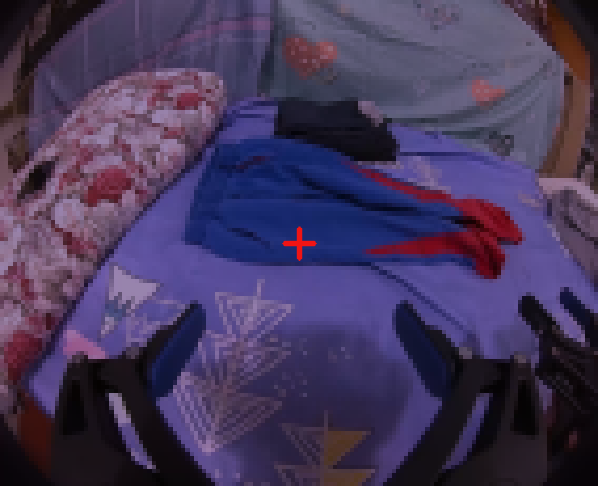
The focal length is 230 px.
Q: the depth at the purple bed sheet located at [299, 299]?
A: 24.4 centimeters.
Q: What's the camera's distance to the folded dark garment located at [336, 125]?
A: 41.3 centimeters.
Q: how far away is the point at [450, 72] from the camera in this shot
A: 44.5 centimeters.
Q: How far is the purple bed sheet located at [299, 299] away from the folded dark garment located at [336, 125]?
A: 34.4 centimeters.
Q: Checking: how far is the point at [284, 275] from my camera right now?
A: 26.7 centimeters.
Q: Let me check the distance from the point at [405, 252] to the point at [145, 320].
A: 32.6 centimeters.
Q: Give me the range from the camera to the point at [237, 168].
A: 37.7 centimeters.
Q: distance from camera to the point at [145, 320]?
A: 19.9 centimeters.
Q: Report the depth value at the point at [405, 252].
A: 27.9 centimeters.
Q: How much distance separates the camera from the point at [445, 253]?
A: 28.0 centimeters.
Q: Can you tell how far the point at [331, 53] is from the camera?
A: 48.1 centimeters.
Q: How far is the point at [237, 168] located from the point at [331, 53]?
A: 45.3 centimeters.
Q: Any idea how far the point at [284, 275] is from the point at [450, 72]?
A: 75.4 centimeters.
